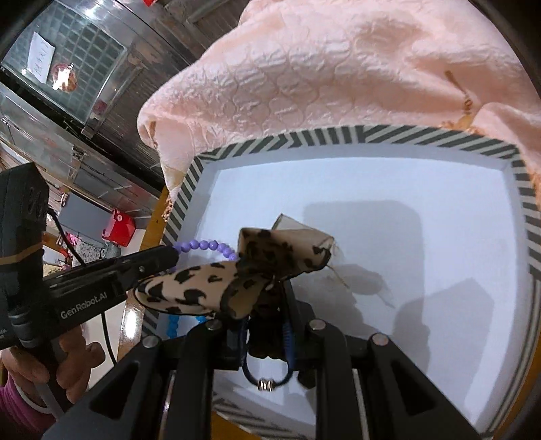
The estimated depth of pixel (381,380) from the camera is 4.3 centimeters.
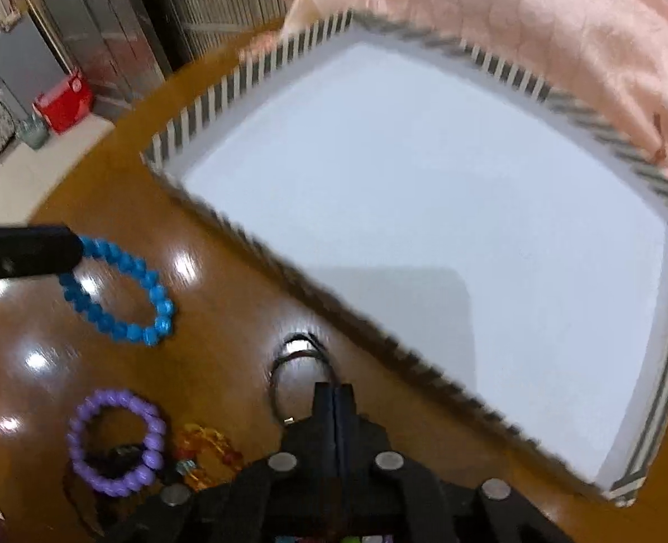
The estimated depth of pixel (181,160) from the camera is 20.6 centimeters.
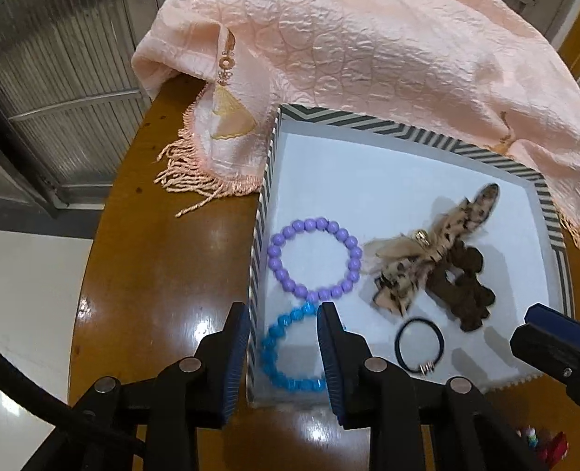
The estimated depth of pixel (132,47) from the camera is 46.1 centimeters.
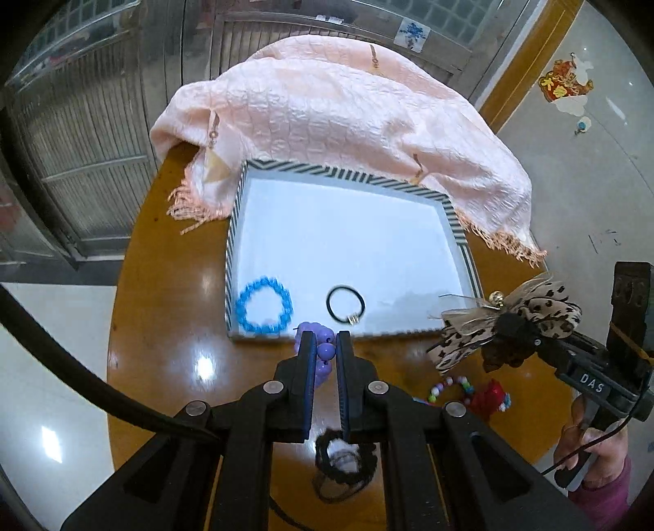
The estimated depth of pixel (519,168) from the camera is 37.3 centimeters.
